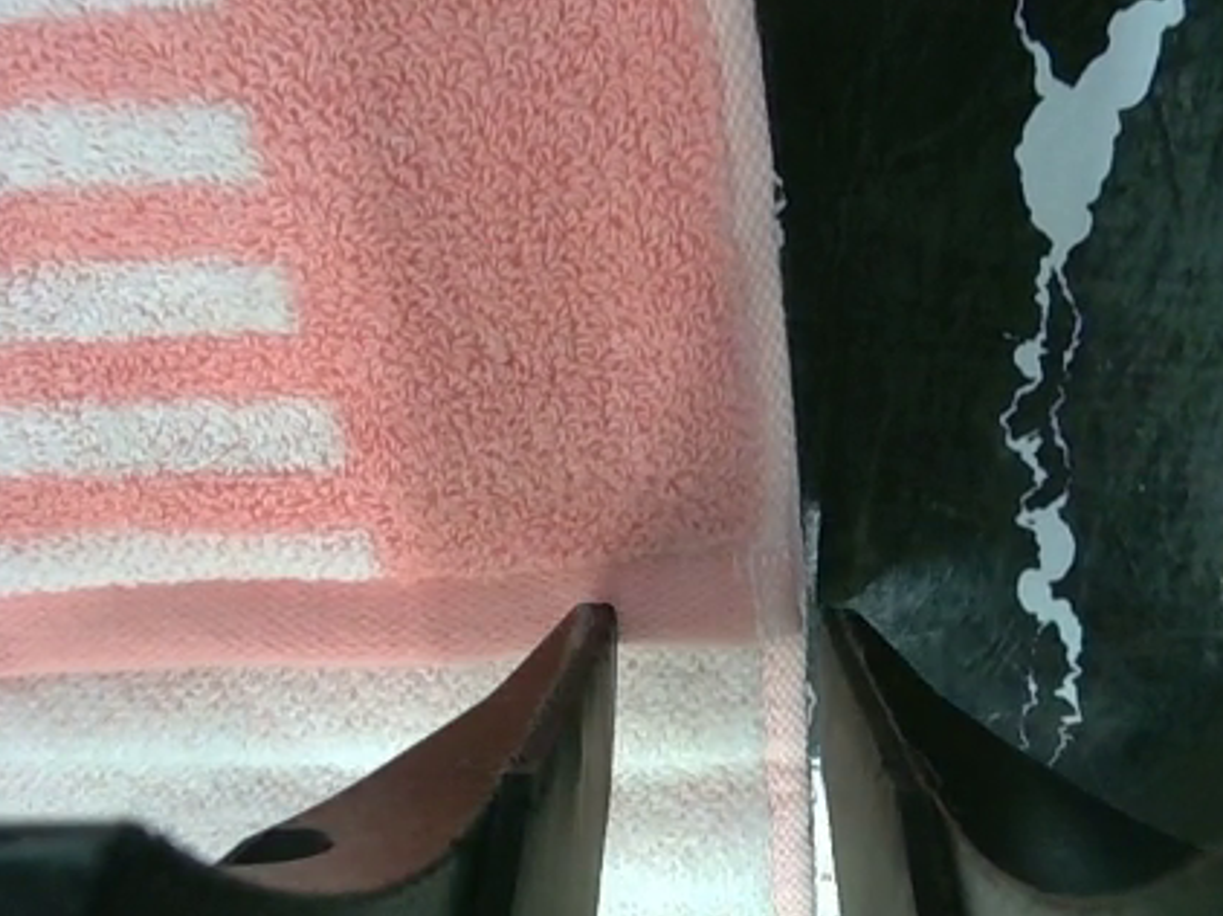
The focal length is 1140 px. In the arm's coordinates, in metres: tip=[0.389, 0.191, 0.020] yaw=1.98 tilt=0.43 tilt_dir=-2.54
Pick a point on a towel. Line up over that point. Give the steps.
Towel: at (288, 288)
Spot straight below the gripper: (716, 620)
Offset right in the picture ≈ -0.048 m
Offset up in the picture ≈ 0.047 m
Picture right, in the arm's axes = (cos(yaw), sin(yaw)) = (cos(1.98), sin(1.98)) = (-0.398, 0.917)
Picture up, in the arm's axes = (-sin(yaw), cos(yaw)) = (-0.917, -0.398)
Move = offset right * picture right + offset up * picture up = -0.048 * (-0.398, 0.917) + 0.047 * (-0.917, -0.398) = (-0.024, -0.063) m
Target = tip + move = (0.389, 0.191) + (-0.024, -0.063) = (0.365, 0.128) m
Length of the move = sqrt((-0.024)^2 + (-0.063)^2) = 0.067 m
Lined up to begin with (within 0.02 m)? 0.067 >= 0.02, so no
